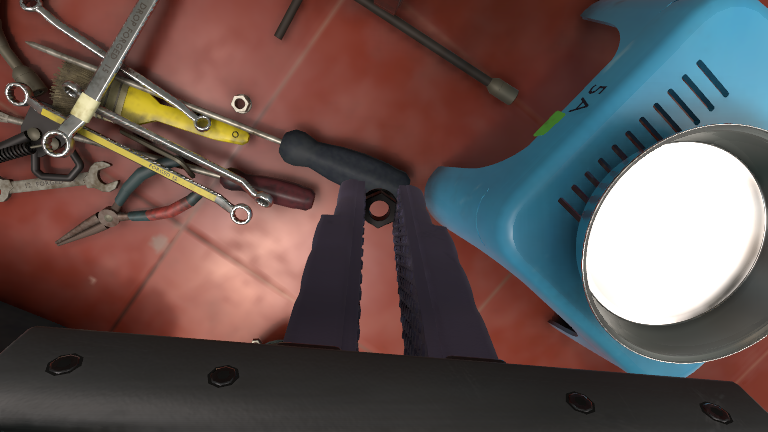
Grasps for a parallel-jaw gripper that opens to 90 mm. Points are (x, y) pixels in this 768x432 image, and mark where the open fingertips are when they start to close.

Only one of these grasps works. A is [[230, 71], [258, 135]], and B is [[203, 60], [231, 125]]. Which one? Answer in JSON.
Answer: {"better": "A", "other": "misses"}

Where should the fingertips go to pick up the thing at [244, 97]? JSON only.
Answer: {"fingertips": [[242, 123], [243, 82]]}

